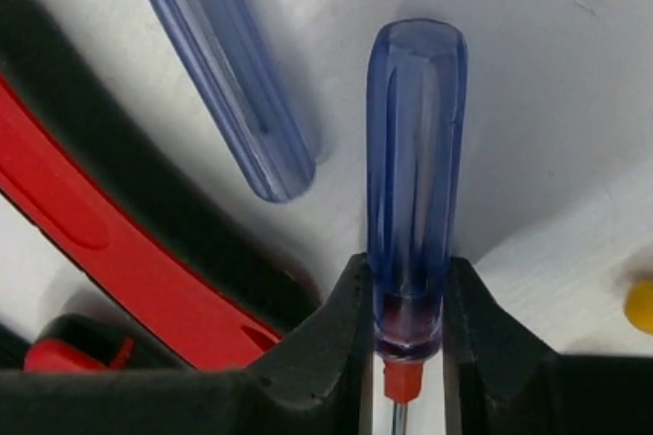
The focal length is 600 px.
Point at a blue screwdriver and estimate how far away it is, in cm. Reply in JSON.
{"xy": [416, 70], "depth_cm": 11.2}
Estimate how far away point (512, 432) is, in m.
0.047
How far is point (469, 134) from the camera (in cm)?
12.8
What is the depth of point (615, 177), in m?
0.130
